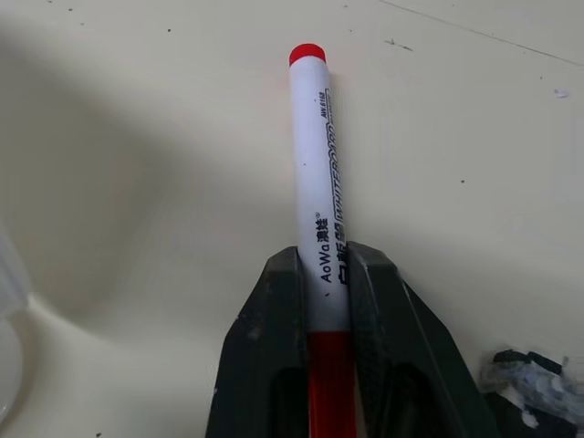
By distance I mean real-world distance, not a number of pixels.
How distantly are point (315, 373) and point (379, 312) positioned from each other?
25 mm

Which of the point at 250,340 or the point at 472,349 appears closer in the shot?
the point at 250,340

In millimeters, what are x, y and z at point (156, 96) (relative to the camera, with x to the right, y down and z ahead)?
(-46, -44, 128)

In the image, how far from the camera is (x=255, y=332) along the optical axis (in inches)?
2.58

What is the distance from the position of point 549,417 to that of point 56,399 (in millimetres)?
115

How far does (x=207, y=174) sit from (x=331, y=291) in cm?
5.5

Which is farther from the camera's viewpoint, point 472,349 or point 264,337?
point 472,349

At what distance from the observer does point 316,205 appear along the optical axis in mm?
96

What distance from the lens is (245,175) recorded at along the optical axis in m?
0.11

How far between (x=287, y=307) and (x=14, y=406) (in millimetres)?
76

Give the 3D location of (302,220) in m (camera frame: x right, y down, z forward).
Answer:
(0.005, 0.001, 0.095)

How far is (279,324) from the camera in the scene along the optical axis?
2.58 inches

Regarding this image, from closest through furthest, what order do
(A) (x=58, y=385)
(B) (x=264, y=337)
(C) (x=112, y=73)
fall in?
(B) (x=264, y=337) → (A) (x=58, y=385) → (C) (x=112, y=73)

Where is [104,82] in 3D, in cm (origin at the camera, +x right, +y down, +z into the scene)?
(-6.7, -5.1, 13.3)

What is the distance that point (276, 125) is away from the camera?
0.12m

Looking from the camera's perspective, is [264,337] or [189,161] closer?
[264,337]

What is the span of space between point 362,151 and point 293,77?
3.3 cm

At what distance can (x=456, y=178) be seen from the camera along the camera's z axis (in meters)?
0.12

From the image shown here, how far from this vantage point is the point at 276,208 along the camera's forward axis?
0.11 m

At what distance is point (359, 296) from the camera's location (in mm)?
78

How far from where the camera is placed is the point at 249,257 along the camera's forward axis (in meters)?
0.10

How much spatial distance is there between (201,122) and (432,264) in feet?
0.29

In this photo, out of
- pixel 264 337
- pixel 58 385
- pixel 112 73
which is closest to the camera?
pixel 264 337
